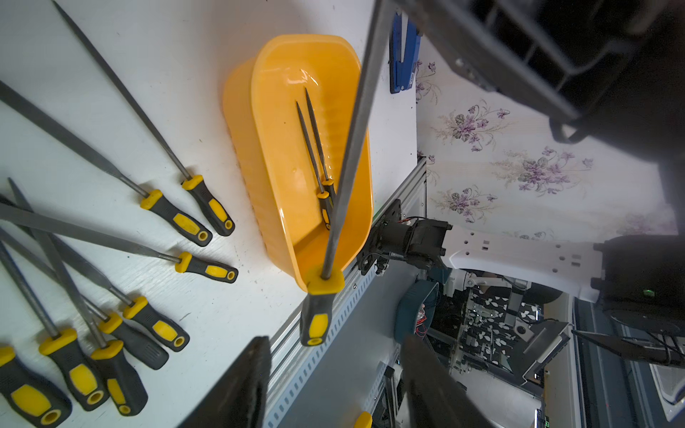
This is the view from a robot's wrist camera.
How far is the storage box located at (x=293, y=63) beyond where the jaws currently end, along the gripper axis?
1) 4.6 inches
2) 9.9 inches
2
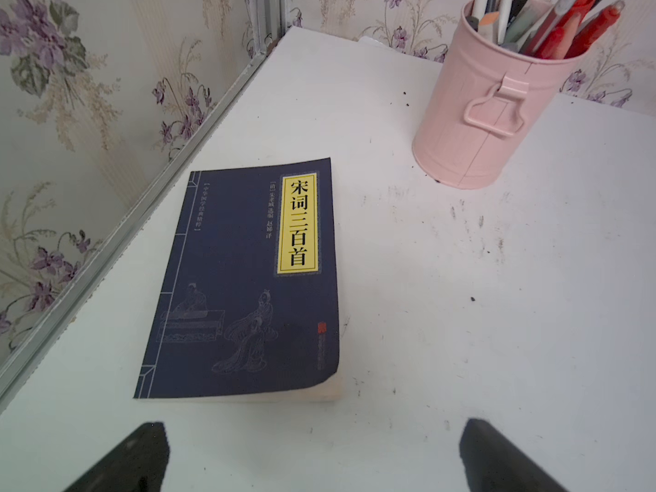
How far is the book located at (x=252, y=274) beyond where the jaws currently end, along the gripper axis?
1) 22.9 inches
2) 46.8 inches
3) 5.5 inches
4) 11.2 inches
3
